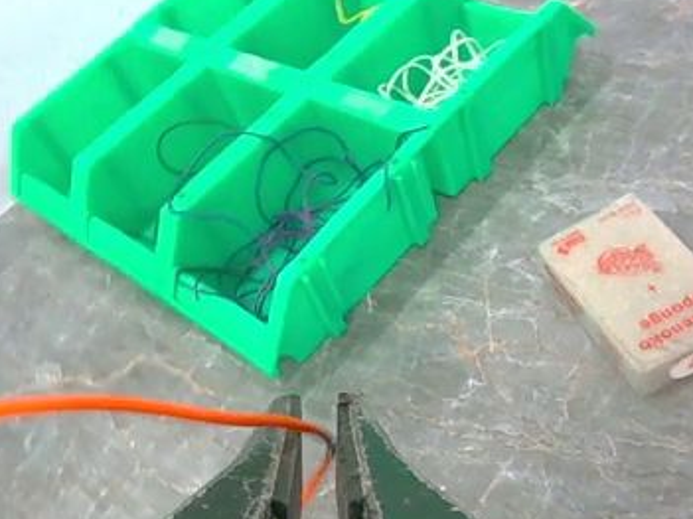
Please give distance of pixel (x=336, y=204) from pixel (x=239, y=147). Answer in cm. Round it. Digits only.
9
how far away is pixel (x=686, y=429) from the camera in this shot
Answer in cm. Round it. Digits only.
40
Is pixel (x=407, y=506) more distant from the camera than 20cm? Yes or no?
No
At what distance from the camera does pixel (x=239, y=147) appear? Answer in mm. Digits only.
540
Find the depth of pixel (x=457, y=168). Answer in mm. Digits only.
539
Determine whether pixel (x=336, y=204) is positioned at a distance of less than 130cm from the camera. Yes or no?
Yes
